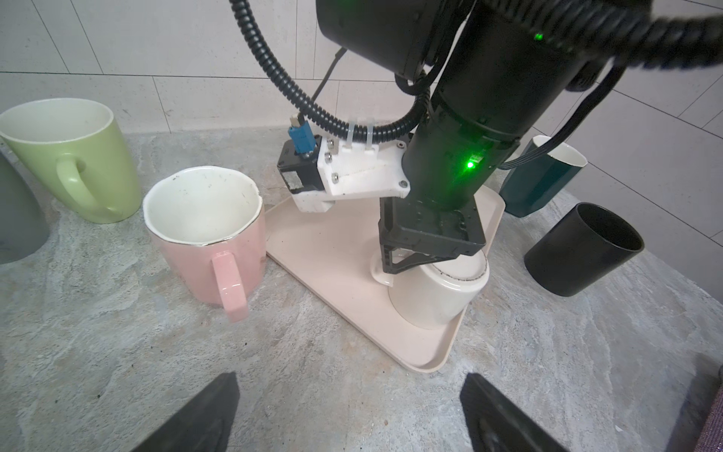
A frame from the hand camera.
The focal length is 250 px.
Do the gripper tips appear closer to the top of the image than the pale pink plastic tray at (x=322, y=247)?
no
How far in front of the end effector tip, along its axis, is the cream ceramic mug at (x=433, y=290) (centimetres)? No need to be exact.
13cm
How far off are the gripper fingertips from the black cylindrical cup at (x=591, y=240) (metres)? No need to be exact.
0.36m
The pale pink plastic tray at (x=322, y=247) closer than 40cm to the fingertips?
yes
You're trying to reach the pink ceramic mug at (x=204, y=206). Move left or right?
left
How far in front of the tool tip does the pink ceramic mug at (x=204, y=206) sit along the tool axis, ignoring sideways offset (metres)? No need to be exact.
0.16m
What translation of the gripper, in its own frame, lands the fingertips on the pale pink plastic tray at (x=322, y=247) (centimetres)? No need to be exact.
left: 4cm, down: 7cm and forward: 22cm
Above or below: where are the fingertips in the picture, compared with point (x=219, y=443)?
above
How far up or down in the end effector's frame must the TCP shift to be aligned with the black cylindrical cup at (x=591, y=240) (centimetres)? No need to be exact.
down: 5cm
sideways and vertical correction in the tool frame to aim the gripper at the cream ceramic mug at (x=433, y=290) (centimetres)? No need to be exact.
right: 8cm and down: 6cm
